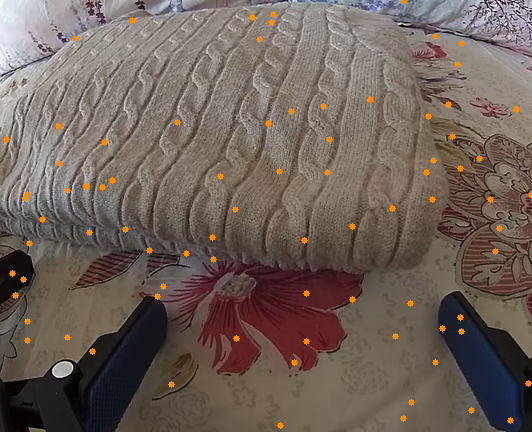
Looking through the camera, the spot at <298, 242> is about nine centimetres away.
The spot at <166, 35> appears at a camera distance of sixteen centimetres.
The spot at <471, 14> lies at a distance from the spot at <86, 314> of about thirty-seven centimetres.
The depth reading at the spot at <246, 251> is ten centimetres.
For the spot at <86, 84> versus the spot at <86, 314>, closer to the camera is the spot at <86, 314>.
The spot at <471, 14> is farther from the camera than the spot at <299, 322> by eleven centimetres.
